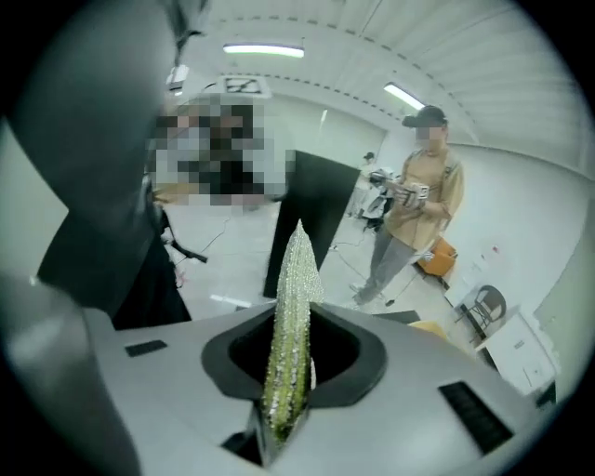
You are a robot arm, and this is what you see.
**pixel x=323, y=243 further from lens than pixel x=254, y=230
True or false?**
False

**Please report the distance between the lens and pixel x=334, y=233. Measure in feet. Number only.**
3

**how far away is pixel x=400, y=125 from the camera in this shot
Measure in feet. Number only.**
9

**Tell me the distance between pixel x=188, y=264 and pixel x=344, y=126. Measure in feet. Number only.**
14

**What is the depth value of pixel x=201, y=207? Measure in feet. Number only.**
7

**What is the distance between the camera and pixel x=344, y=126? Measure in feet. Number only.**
10

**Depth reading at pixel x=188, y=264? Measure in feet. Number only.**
4

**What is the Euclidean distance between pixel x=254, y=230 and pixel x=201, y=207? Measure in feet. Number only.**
4

